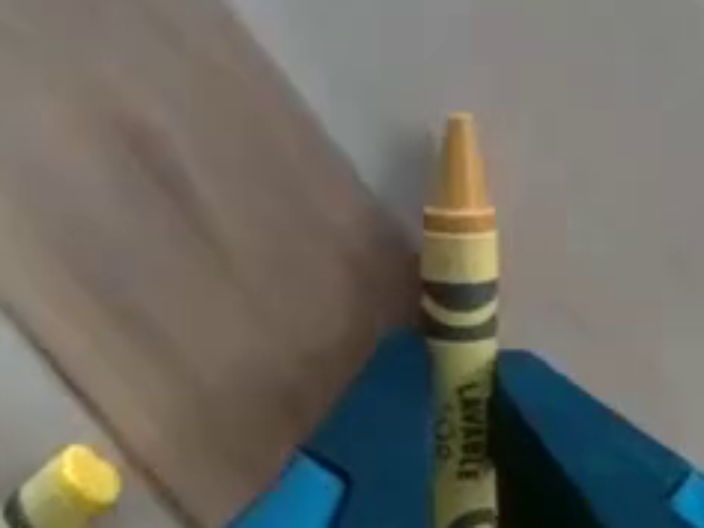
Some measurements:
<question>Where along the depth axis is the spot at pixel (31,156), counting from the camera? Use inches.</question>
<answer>Roughly 4.4 in.</answer>
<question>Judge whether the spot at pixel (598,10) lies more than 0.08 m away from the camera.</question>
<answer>Yes.</answer>
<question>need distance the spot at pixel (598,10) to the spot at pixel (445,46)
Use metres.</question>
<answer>Roughly 0.017 m.</answer>
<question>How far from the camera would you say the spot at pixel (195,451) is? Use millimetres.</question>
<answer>Roughly 116 mm.</answer>
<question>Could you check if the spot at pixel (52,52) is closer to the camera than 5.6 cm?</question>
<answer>No.</answer>
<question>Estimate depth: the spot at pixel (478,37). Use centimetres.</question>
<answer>Roughly 10.4 cm.</answer>
